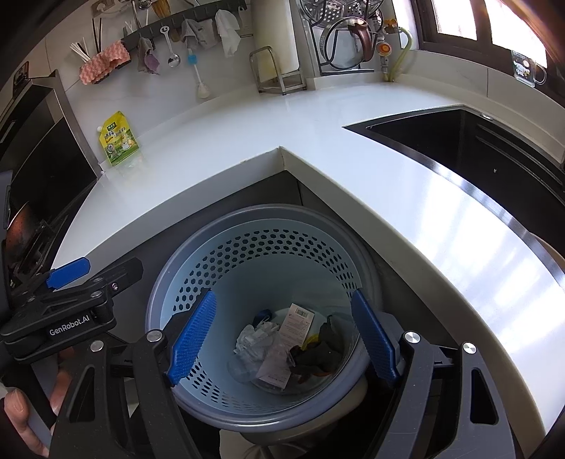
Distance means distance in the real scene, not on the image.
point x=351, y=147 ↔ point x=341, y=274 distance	15 cm.
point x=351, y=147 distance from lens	22 cm.
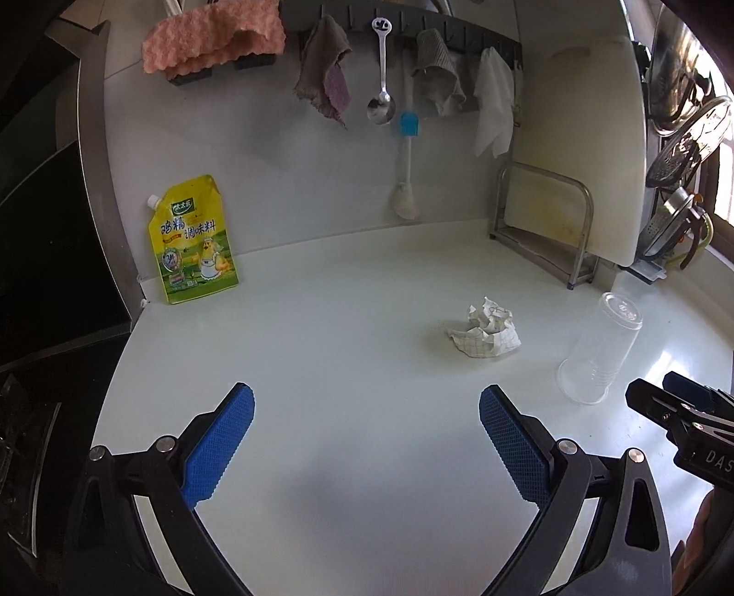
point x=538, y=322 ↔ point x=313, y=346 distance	27 cm.
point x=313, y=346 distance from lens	28 cm.
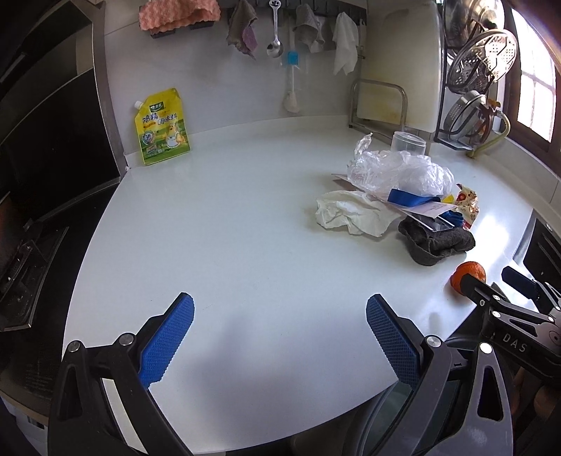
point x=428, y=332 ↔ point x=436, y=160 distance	48 cm.
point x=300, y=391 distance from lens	11 cm.
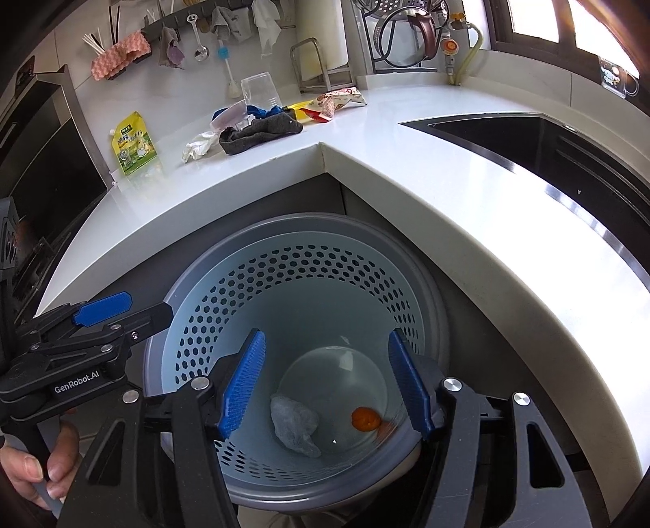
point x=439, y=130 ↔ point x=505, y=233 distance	17 cm.
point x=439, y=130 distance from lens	21 cm.
